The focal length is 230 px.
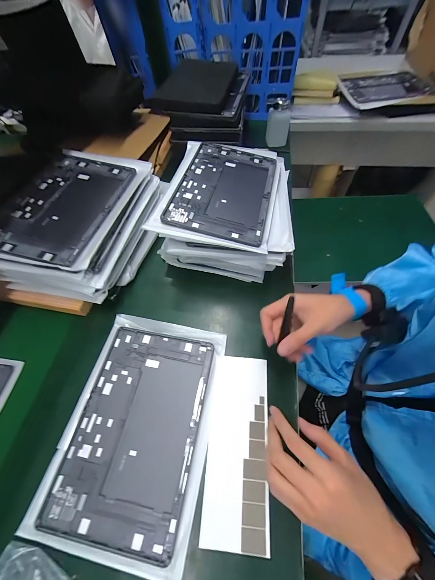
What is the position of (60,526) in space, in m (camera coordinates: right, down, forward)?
(-0.185, 0.278, 0.273)

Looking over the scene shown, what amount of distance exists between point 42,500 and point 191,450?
0.188 metres

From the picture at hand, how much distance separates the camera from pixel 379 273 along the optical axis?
14.38 inches

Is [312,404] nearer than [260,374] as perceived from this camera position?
No

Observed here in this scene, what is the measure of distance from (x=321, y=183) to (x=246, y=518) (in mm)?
1217

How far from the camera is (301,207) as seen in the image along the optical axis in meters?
0.905

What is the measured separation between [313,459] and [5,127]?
1382 millimetres

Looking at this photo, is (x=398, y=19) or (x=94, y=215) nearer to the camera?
(x=94, y=215)

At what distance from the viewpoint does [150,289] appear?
0.438 metres

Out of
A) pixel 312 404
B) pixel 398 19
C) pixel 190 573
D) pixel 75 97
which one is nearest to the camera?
pixel 190 573

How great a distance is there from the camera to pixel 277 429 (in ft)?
0.875

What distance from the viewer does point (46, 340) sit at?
0.405 meters

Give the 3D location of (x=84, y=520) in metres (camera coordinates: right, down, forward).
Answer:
(-0.159, 0.275, 0.276)

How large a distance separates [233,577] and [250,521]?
0.049m

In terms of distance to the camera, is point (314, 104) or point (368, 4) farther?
point (368, 4)

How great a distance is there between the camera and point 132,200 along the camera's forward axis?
0.435m

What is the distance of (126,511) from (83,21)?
1.758 m

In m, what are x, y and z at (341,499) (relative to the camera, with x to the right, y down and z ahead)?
(0.120, 0.202, 0.222)

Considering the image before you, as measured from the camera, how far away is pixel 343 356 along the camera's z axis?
0.470m

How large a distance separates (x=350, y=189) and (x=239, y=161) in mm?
844

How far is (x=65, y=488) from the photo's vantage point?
0.291 metres

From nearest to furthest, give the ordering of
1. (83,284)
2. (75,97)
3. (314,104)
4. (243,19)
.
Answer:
(83,284) < (243,19) < (314,104) < (75,97)

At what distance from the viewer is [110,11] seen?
601mm
